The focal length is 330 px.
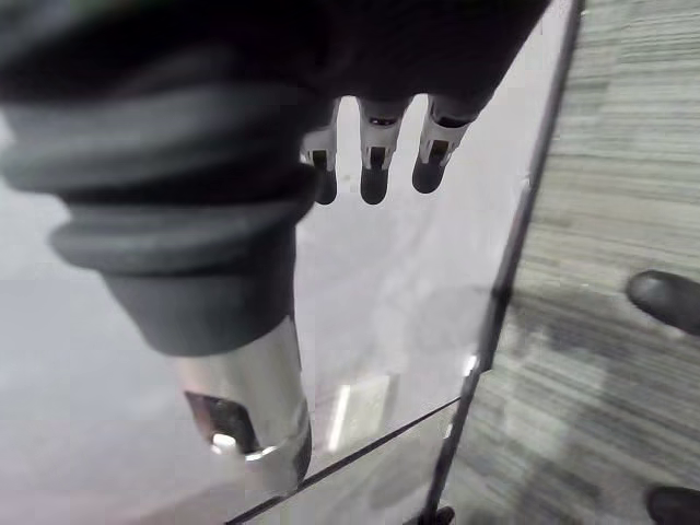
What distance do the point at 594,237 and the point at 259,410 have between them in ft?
2.323

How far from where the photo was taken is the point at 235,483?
28.9 cm

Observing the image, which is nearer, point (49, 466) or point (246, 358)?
point (246, 358)

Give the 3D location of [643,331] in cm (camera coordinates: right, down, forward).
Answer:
(50.2, 9.6, 54.0)

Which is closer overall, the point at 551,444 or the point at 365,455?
the point at 365,455

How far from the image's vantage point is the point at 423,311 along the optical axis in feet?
1.452

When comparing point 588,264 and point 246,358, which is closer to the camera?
point 246,358

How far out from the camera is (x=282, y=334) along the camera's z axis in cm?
6.9

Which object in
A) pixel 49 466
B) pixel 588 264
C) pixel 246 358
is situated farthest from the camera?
pixel 588 264

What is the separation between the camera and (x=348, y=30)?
0.143 feet

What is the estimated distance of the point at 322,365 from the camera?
1.090 ft

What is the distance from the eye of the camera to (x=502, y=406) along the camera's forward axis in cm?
69.8

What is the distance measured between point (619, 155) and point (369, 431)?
62.3 centimetres

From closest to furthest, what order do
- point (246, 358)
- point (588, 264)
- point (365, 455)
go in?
point (246, 358), point (365, 455), point (588, 264)

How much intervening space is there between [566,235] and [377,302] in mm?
472

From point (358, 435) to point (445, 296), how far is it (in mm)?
223

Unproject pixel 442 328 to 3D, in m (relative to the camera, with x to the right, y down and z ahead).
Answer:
(0.151, 0.081, 0.491)

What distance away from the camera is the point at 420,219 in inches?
15.33

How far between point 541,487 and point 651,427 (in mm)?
232

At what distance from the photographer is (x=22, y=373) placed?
171 mm

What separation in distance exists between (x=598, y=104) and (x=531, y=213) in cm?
22.0

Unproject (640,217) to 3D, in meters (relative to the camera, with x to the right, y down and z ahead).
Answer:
(0.501, -0.095, 0.546)

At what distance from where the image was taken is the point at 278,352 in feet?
0.227
